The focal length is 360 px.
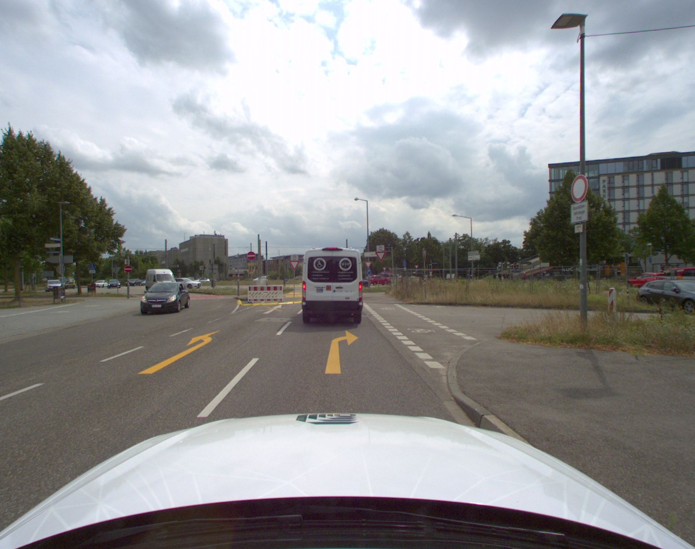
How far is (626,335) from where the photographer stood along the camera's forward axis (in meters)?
7.71

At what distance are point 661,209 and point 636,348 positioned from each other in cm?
5596

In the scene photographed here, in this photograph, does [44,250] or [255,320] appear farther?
[44,250]

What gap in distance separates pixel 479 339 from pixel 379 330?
8.85 ft

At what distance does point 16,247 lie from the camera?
75.8 ft

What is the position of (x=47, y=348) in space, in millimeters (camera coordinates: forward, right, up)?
(8138, -7138, -1738)

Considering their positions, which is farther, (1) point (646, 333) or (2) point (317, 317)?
(2) point (317, 317)

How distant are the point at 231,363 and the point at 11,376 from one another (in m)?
3.68

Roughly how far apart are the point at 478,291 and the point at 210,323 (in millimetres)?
14932

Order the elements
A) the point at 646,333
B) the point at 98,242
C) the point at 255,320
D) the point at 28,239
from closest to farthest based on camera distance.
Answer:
1. the point at 646,333
2. the point at 255,320
3. the point at 28,239
4. the point at 98,242

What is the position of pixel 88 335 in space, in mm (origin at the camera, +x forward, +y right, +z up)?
(10200, -7654, -1772)

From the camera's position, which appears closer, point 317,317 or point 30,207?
point 317,317

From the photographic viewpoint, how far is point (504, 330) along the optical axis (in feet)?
32.1

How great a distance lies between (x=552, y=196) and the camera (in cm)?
5180

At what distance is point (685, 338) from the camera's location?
7120 millimetres

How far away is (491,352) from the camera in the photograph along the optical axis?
748cm

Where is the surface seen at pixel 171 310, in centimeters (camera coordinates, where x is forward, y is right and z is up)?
(1793, -901, -181)

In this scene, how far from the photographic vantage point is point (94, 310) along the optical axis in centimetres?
1861

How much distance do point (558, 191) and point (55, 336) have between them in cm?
5660

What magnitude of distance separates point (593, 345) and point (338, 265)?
6.59m

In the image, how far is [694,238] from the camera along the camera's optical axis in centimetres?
4479

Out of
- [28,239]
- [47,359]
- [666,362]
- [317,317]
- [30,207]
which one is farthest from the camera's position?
[28,239]

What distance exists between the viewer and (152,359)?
684 centimetres
